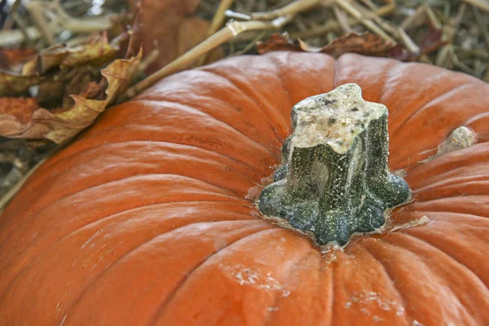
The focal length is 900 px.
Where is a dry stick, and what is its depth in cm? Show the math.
Pixel: (201, 50)
Endpoints: (118, 101), (291, 16)
Span in the image = sqrt((291 - 118)**2 + (101 - 16)**2) = 193 px
Physical span ~ 12.7 cm
Depth = focal length * physical span / span in the image = 900 * 12.7 / 193 = 59.2 cm
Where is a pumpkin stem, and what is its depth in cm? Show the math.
Pixel: (335, 169)
Endpoints: (319, 244), (353, 84)
Span in the image = sqrt((353 - 319)**2 + (244 - 84)**2) = 164 px
Physical span ~ 8.2 cm
Depth = focal length * physical span / span in the image = 900 * 8.2 / 164 = 45.0 cm
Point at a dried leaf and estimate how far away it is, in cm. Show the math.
Pixel: (332, 47)
Endpoints: (257, 46), (394, 46)
Span in the image = 394 - 257 = 137 px
Physical span ~ 9.3 cm
Depth = focal length * physical span / span in the image = 900 * 9.3 / 137 = 61.1 cm
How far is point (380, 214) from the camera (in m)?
0.46
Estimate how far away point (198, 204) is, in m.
0.46
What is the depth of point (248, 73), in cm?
54.7
